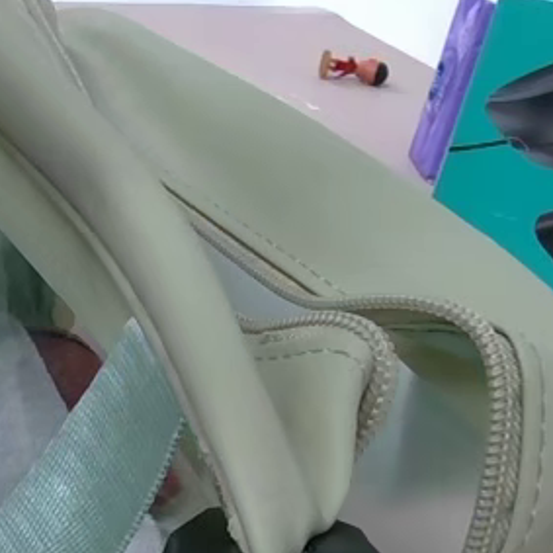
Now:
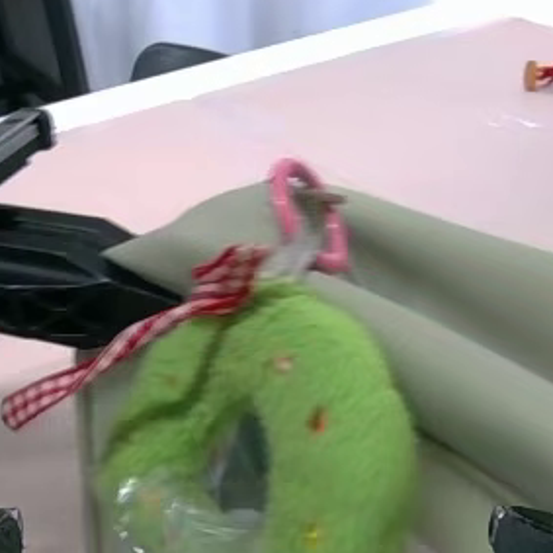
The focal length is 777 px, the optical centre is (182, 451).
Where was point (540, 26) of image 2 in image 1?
[349, 25]
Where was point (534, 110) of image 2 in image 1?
[320, 96]
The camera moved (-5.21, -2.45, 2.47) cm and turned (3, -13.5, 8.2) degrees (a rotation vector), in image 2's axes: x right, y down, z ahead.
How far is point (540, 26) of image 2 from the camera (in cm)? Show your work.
Match in image 1: (349, 25)
Lens distortion: too large to triangulate
Depth ≈ 79.0 cm
